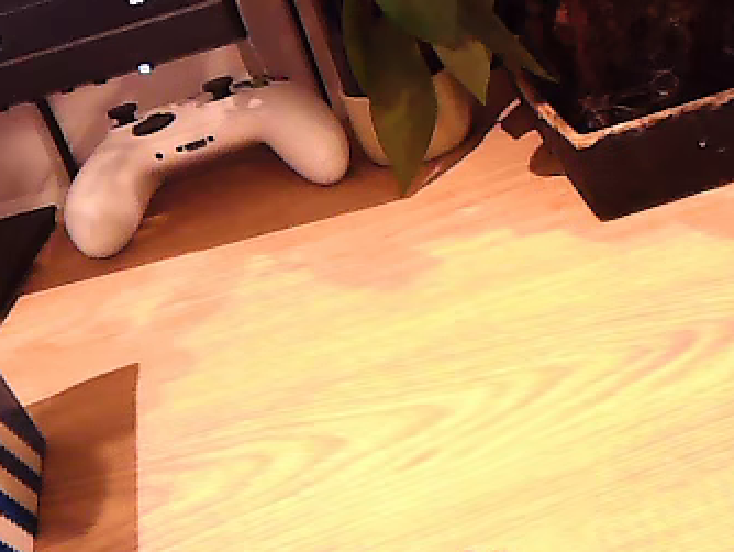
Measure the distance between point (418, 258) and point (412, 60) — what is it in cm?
10.4

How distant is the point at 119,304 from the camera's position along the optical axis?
0.517 m

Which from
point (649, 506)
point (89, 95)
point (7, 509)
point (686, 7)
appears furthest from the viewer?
point (89, 95)

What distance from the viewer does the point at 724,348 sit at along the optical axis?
0.340 meters

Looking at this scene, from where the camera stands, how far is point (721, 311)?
0.357 m

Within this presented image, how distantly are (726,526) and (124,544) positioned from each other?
20.6 cm

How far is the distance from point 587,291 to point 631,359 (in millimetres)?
52

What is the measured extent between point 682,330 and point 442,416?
0.305 feet

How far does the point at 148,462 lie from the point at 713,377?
8.48 inches

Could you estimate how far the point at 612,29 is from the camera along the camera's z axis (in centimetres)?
48.0

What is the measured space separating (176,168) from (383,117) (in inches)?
5.64

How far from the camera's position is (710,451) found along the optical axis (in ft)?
0.982

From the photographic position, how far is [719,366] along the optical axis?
332 millimetres

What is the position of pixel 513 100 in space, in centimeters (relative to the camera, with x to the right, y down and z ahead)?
(8.3, -10.0, 57.4)

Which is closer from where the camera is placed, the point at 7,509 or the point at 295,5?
the point at 7,509

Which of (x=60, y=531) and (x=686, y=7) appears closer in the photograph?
(x=60, y=531)

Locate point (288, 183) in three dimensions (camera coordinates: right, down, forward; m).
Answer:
(-0.044, -0.052, 0.582)

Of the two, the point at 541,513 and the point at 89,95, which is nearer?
the point at 541,513

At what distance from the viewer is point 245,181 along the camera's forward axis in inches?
23.63

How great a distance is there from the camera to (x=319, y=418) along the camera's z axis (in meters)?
0.381

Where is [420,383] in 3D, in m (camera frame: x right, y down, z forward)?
(0.020, 0.041, 0.380)

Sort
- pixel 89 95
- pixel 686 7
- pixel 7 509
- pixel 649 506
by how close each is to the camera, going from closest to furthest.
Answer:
pixel 649 506 → pixel 7 509 → pixel 686 7 → pixel 89 95

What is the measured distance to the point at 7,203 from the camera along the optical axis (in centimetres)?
64.2
